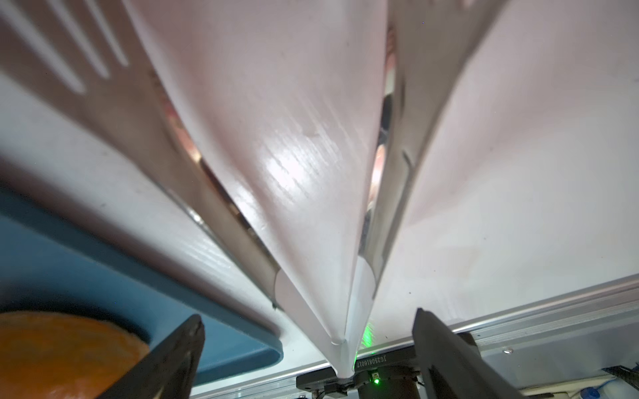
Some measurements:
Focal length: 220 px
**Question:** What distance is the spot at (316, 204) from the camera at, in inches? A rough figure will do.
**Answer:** 4 inches

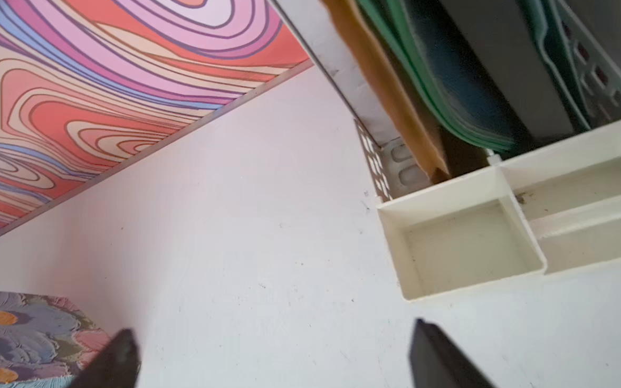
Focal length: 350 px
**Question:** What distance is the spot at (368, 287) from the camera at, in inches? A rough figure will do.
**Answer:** 14 inches

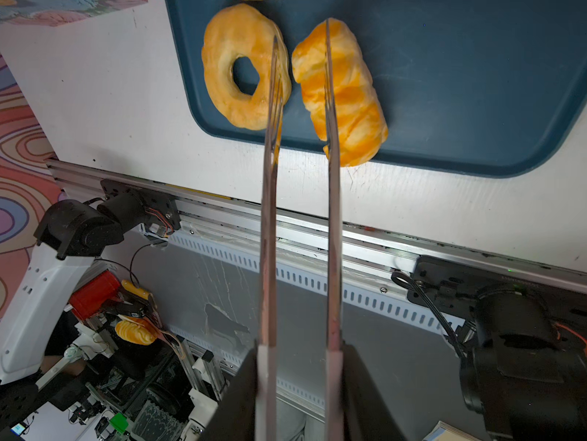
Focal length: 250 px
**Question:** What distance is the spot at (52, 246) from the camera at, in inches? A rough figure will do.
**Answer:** 15 inches

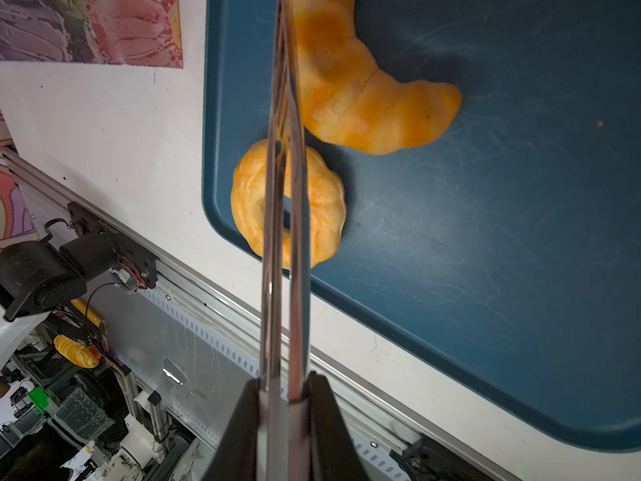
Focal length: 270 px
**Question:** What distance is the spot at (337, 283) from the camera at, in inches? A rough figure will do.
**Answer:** 10 inches

